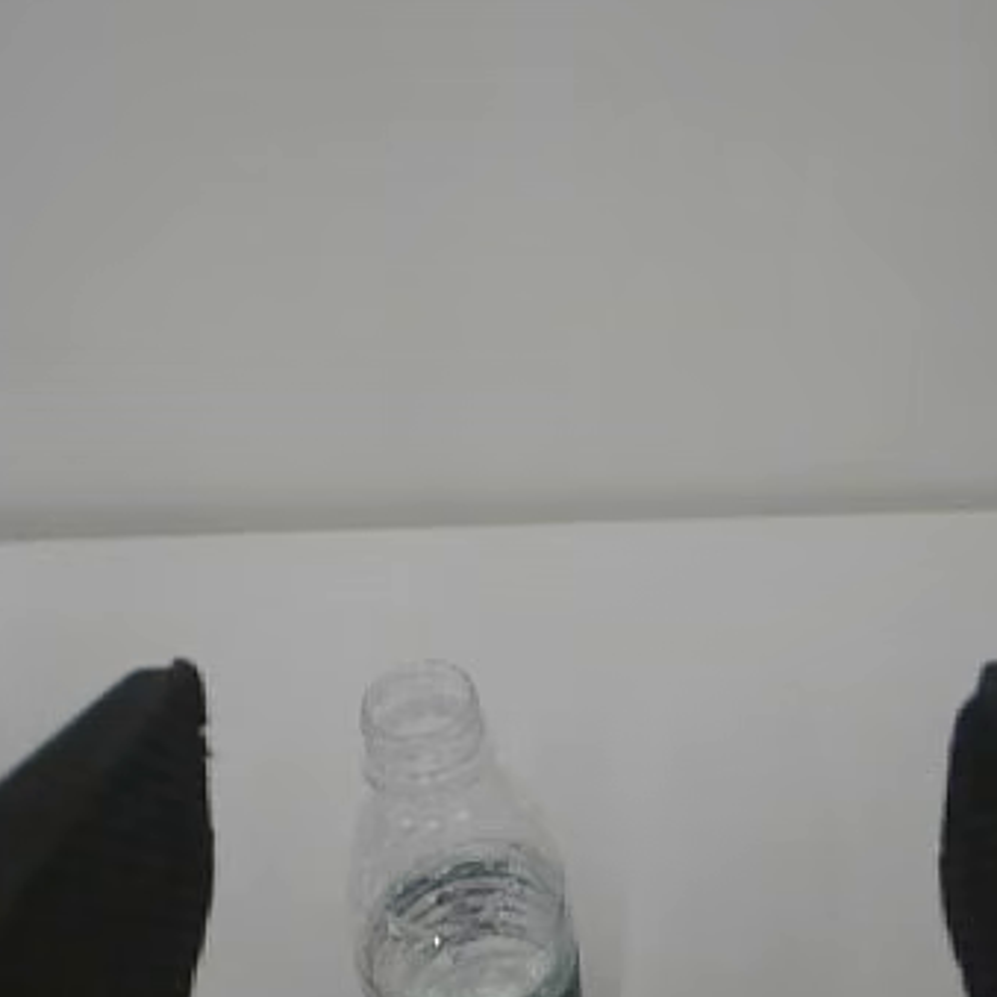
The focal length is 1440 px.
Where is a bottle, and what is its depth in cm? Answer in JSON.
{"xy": [472, 983], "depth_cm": 36.9}
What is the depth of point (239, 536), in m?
0.718
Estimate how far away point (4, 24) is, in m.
0.589
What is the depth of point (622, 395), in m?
0.678
